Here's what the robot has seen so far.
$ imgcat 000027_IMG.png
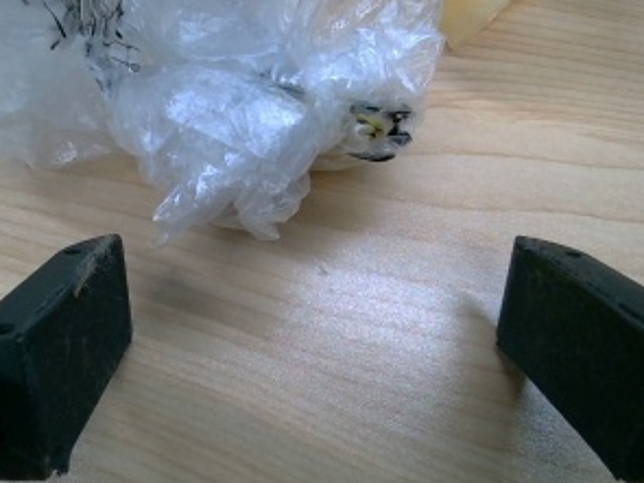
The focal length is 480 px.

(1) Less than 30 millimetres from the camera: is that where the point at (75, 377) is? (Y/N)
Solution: N
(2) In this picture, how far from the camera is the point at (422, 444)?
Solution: 93 millimetres
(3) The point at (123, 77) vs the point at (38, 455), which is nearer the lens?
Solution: The point at (38, 455)
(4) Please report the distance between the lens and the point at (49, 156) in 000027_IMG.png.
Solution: 102 millimetres
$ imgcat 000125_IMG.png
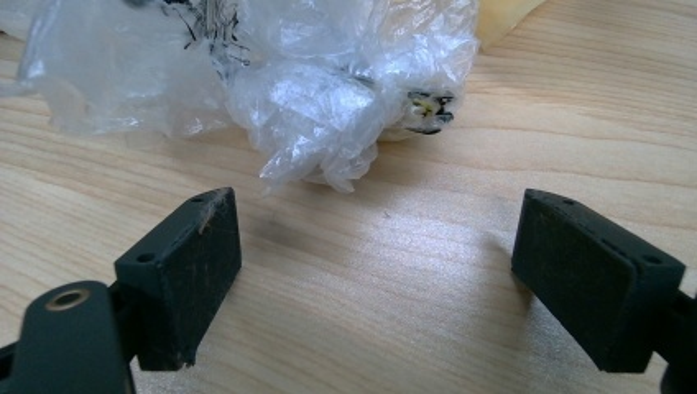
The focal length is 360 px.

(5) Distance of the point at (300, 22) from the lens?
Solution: 81 millimetres
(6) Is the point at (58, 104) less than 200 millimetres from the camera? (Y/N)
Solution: Y
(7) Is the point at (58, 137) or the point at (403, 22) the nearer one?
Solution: The point at (403, 22)
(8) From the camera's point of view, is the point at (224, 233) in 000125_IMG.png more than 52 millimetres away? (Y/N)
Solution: Y
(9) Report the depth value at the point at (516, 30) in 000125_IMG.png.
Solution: 148 millimetres
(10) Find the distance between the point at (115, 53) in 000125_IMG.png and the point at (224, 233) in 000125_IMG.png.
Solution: 51 millimetres
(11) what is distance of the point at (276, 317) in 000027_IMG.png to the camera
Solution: 102 millimetres
